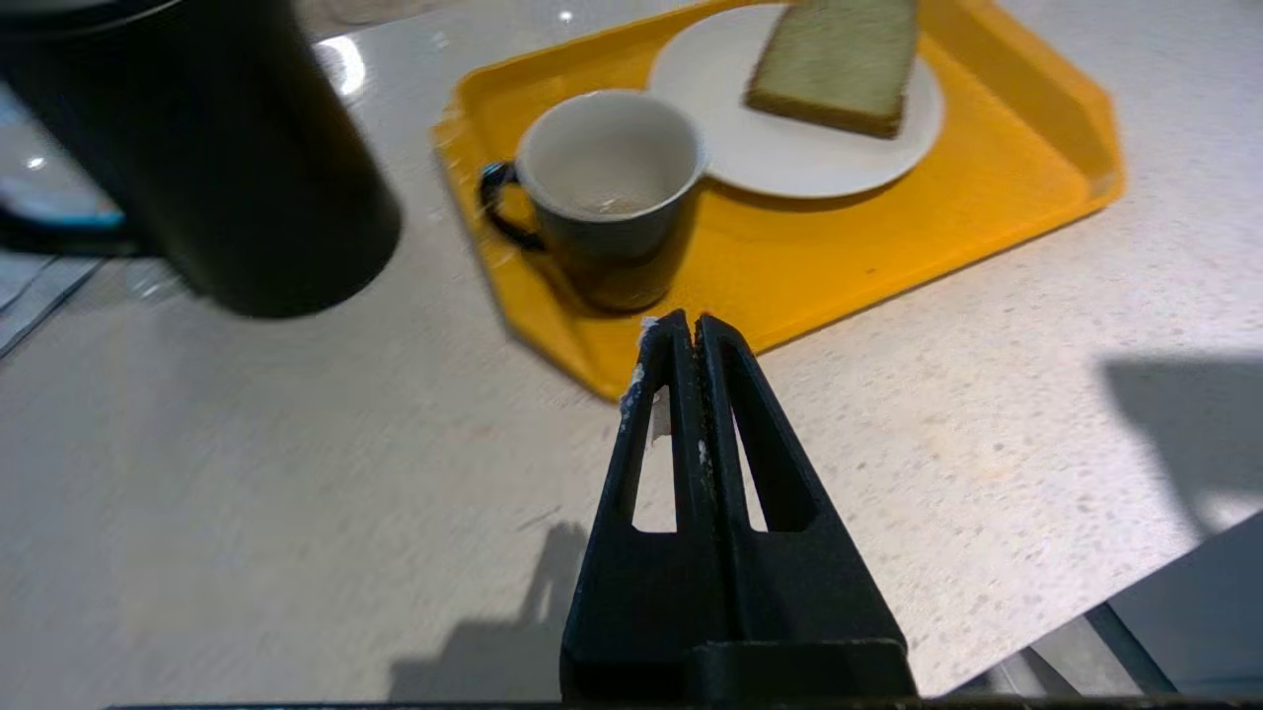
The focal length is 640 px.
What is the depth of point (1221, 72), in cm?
49.0
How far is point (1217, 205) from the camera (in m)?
0.429
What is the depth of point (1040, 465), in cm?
33.4
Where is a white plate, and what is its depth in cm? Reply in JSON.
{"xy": [789, 168], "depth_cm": 43.9}
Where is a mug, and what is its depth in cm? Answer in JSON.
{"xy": [607, 187], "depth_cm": 38.5}
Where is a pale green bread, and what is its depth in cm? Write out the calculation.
Pixel: (840, 60)
Edges: (769, 40), (911, 72)
Apparent span = sqrt((911 - 769)^2 + (72 - 40)^2) = 146 px
Physical span: about 10.9 cm
Distance from the camera = focal length * physical span / apparent span = 640 * 10.9 / 146 = 47.8 cm
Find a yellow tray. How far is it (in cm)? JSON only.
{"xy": [888, 247], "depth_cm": 41.4}
